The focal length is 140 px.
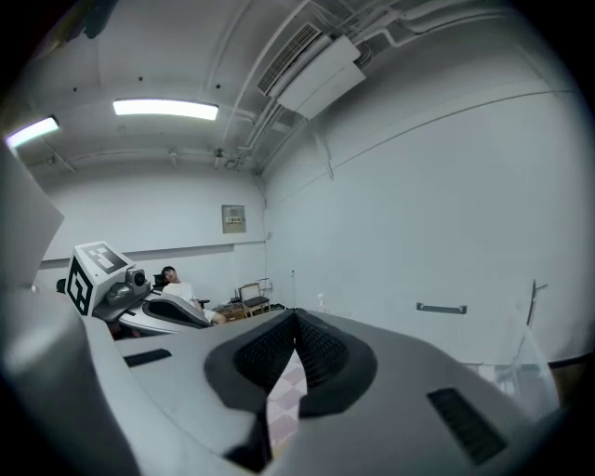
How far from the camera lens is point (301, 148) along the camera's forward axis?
1.91 m

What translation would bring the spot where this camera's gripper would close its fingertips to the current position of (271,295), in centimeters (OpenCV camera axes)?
(-54.0, 108.5, 274.3)

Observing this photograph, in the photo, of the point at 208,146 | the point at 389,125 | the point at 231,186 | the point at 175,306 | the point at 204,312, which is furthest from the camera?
the point at 231,186

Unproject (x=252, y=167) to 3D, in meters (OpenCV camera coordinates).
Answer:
(-0.966, -1.612, 2.773)

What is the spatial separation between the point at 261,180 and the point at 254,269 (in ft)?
6.29

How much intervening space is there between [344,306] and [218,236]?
7.612ft

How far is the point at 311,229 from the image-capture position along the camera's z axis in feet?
6.24

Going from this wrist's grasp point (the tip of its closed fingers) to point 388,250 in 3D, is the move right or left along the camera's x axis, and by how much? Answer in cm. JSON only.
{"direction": "right", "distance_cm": 82.9}

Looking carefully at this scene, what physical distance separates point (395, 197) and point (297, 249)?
1497mm

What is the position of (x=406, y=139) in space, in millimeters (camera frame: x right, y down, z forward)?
(952, -883, 867)

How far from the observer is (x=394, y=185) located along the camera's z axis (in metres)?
1.03

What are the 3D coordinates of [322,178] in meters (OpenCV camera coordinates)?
(0.323, -0.811, 1.677)

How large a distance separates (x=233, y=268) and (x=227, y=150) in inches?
86.87

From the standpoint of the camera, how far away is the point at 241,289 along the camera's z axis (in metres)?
2.31

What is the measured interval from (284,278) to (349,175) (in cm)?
197.4

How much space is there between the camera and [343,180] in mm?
1445

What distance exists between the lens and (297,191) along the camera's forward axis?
2081 millimetres

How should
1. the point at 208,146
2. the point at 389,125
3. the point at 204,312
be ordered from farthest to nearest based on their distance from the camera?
1. the point at 208,146
2. the point at 204,312
3. the point at 389,125

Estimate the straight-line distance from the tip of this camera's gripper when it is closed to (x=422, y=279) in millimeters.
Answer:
1318

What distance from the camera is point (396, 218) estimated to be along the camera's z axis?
105.3 cm

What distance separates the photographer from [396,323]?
41.32 inches

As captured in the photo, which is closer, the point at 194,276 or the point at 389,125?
the point at 389,125

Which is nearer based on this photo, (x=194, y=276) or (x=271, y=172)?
(x=194, y=276)

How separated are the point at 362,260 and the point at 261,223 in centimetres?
216.2

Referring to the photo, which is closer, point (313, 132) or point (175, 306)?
point (175, 306)

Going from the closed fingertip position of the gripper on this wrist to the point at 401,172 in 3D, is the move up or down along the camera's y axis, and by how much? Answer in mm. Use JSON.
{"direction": "up", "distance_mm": 647}

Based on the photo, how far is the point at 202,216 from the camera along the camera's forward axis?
7.232 ft
